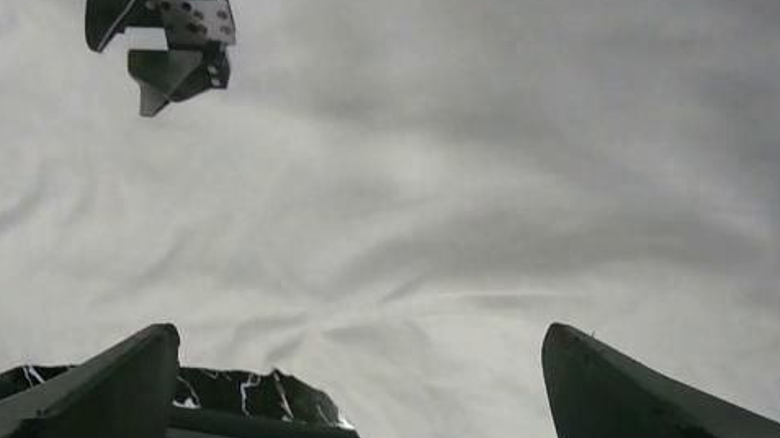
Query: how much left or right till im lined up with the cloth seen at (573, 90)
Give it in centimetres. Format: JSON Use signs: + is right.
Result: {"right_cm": 6.5}
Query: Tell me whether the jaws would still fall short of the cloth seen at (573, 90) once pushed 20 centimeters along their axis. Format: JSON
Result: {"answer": false}
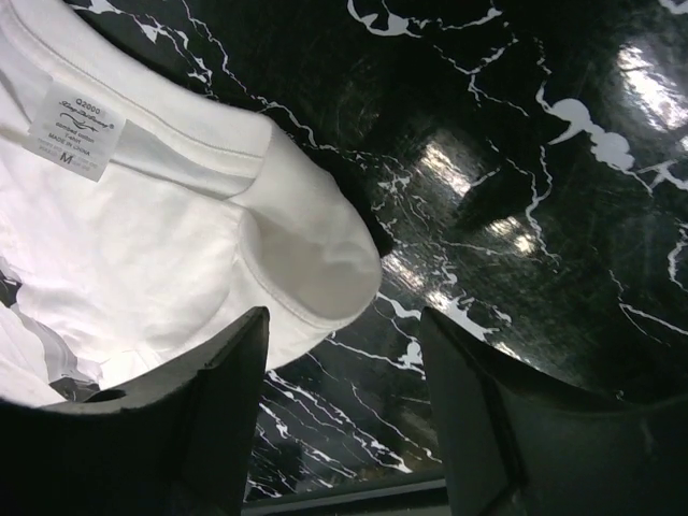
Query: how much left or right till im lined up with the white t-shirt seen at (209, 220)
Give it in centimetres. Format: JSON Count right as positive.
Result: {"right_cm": -6.1}
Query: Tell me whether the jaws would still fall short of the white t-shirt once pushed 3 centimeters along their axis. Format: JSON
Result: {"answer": true}
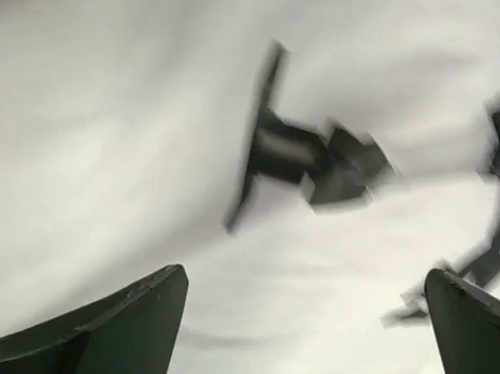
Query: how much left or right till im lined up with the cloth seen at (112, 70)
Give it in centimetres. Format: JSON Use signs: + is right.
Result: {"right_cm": -11.4}
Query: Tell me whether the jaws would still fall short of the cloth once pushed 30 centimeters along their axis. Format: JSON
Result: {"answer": false}
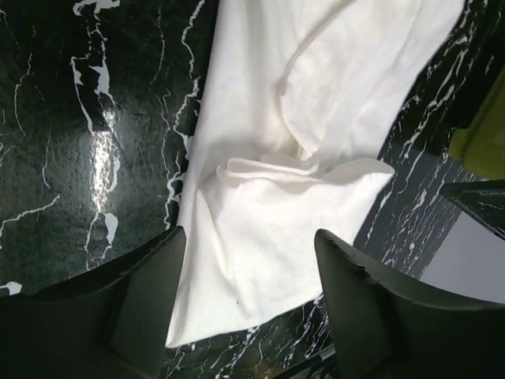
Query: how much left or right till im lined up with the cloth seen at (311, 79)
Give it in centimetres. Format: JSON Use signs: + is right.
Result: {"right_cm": 4.5}
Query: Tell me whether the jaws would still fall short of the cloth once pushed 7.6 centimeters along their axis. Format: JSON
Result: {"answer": true}
